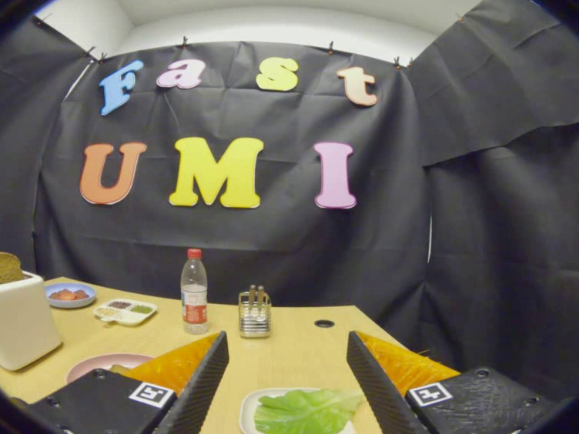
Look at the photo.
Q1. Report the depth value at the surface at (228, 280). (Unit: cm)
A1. 89.6 cm

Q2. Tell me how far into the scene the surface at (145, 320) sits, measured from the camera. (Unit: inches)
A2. 20.3 in

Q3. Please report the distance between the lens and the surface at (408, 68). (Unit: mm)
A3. 1005 mm

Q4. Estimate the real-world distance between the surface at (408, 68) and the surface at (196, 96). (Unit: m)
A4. 1.119 m

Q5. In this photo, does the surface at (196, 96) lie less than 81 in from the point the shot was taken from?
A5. Yes

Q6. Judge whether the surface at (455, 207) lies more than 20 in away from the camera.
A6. Yes

